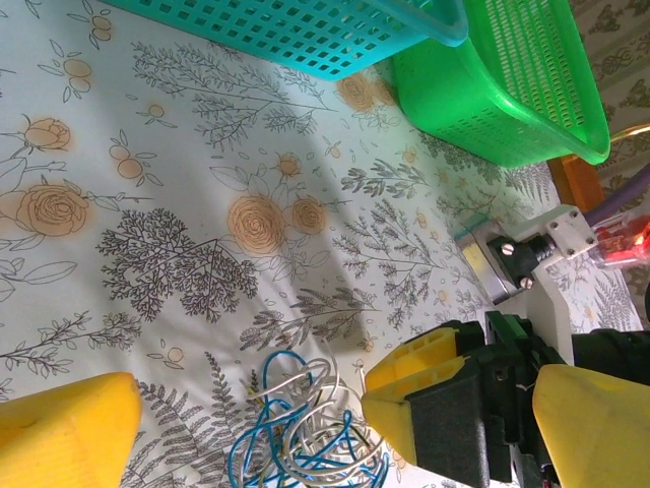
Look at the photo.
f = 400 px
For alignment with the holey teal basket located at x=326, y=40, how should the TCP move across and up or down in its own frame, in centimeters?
0.4 centimeters to the left, 8.0 centimeters up.

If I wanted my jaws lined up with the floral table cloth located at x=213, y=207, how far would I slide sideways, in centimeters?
7.1 centimeters to the left.

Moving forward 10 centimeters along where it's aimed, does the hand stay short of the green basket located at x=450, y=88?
Yes.

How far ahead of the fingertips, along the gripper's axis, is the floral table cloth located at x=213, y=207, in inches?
6.0 inches.

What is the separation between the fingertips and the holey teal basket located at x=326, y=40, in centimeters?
24.4 centimeters.

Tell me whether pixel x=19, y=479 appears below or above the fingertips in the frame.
Below.

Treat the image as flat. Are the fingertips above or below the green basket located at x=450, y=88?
Below.

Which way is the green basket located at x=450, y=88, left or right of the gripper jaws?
Right.

